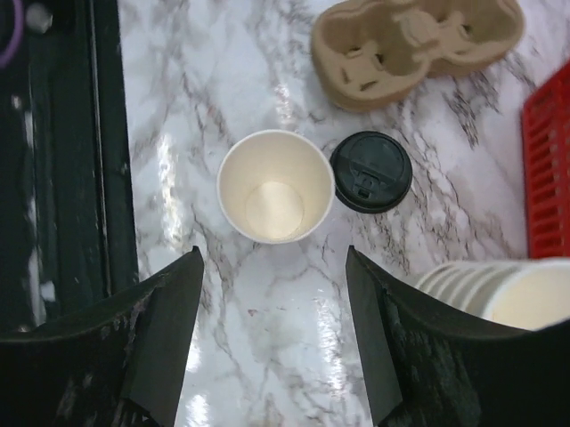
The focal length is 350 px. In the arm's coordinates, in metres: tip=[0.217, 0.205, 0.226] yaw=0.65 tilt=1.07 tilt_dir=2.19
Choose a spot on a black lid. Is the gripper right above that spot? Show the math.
Black lid: at (370, 164)
Spot straight below the gripper: (270, 275)
Offset right in the picture ~ 0.105 m
Offset up in the picture ~ 0.114 m
Picture right, in the arm's axes = (cos(yaw), sin(yaw)) = (cos(0.65), sin(0.65)) = (0.796, 0.605)
Picture up, in the arm's axes = (-sin(yaw), cos(yaw)) = (-0.605, 0.796)
Move = offset right * picture right + offset up * picture up = 0.105 * (0.796, 0.605) + 0.114 * (-0.605, 0.796) = (0.015, 0.154) m
Target = tip + move = (0.217, 0.205) + (0.015, 0.154) = (0.232, 0.359) m
Distance to move = sqrt(0.015**2 + 0.154**2) = 0.155 m
Lined up (within 0.02 m)? 0.155 >= 0.02, so no
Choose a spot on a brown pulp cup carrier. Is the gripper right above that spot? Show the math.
Brown pulp cup carrier: at (375, 48)
Spot straight below the gripper: (270, 275)
Offset right in the picture ~ 0.115 m
Offset up in the picture ~ 0.242 m
Picture right, in the arm's axes = (cos(yaw), sin(yaw)) = (cos(0.65), sin(0.65)) = (0.796, 0.605)
Picture up, in the arm's axes = (-sin(yaw), cos(yaw)) = (-0.605, 0.796)
Move = offset right * picture right + offset up * picture up = 0.115 * (0.796, 0.605) + 0.242 * (-0.605, 0.796) = (-0.055, 0.262) m
Target = tip + move = (0.217, 0.205) + (-0.055, 0.262) = (0.162, 0.467) m
Distance to move = sqrt((-0.055)**2 + 0.262**2) = 0.268 m
Lined up (within 0.02 m)? 0.268 >= 0.02, so no
